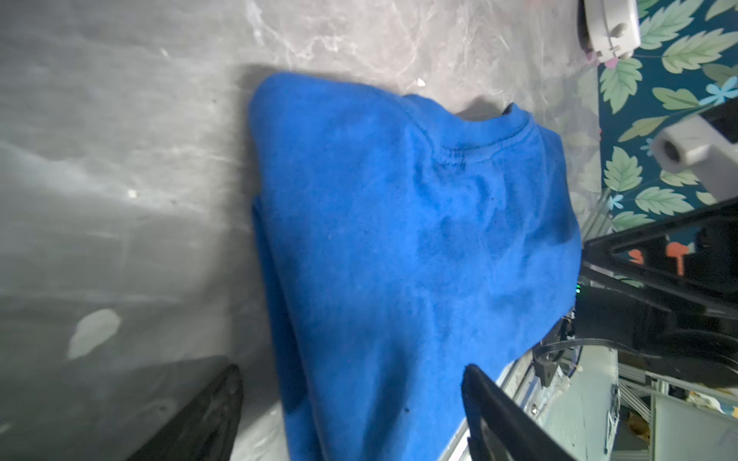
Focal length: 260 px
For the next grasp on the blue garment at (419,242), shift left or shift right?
right
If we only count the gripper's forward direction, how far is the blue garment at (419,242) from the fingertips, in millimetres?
41
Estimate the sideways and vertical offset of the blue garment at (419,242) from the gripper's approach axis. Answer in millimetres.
right: 29, up: 32
